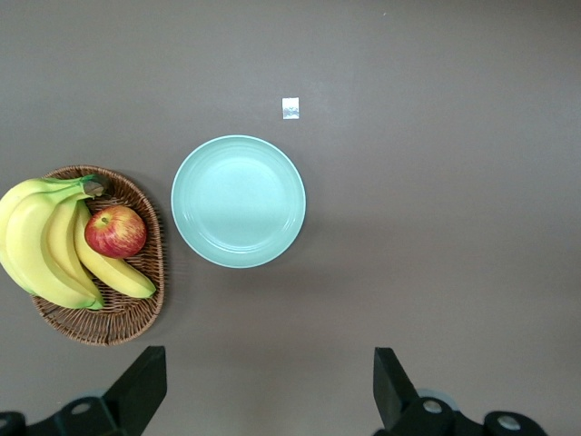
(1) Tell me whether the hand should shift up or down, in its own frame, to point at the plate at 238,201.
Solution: up
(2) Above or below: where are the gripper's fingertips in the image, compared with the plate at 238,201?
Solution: below
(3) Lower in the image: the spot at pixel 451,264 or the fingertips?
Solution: the fingertips
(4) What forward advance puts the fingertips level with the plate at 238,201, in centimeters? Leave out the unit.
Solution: 37.8
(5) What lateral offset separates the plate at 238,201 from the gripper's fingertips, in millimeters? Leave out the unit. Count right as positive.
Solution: -74
